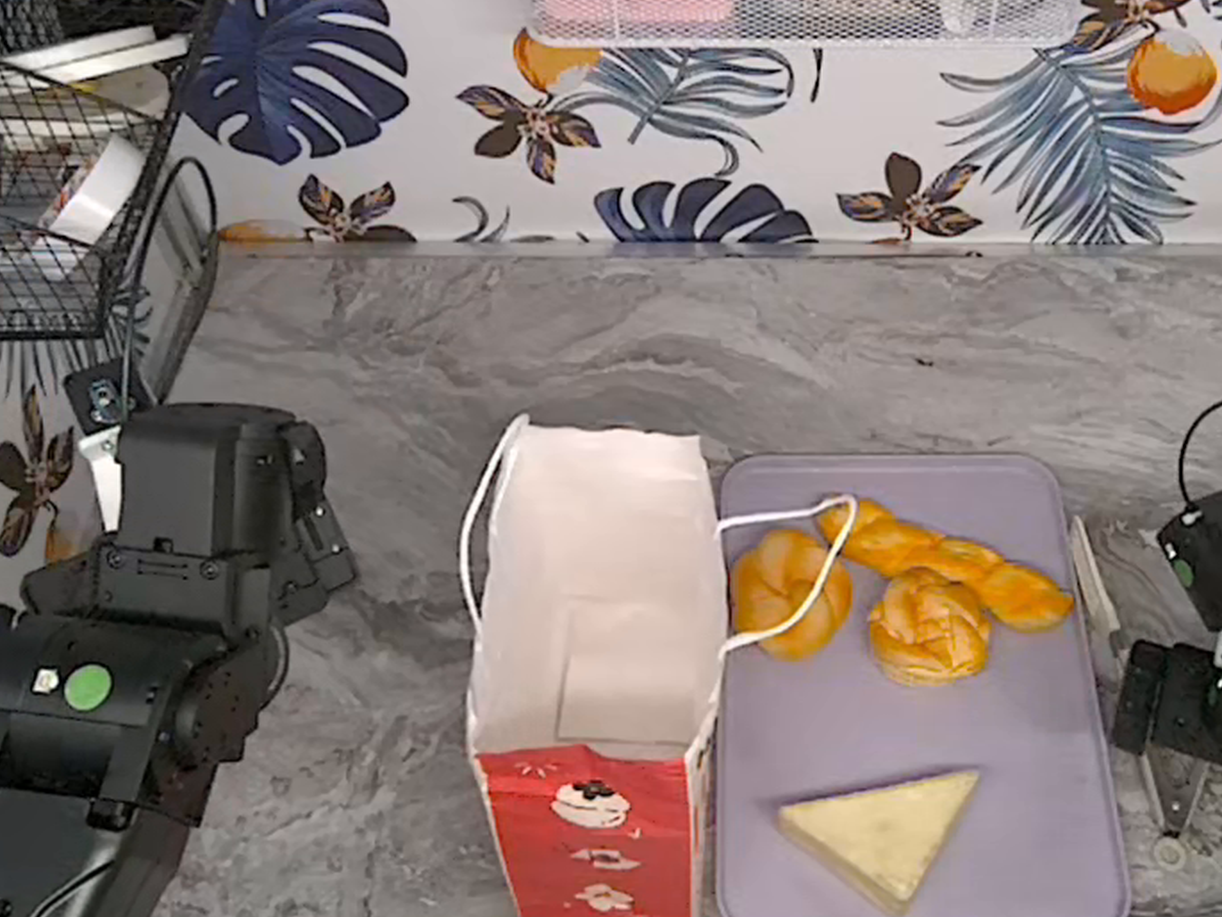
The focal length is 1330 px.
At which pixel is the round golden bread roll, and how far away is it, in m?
(792, 598), 0.973 m
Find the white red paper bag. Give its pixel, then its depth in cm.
(593, 580), 91.5 cm
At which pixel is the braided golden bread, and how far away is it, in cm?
(926, 628), 94.4 cm
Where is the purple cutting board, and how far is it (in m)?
(1040, 850), 0.881 m
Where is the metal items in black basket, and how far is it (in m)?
(56, 138), 0.839 m
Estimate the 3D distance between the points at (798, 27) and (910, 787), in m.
0.522
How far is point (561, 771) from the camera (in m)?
0.685
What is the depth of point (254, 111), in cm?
115.6
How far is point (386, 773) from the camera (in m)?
0.920
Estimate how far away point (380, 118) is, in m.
1.161
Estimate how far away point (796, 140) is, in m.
1.172
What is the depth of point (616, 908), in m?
0.815
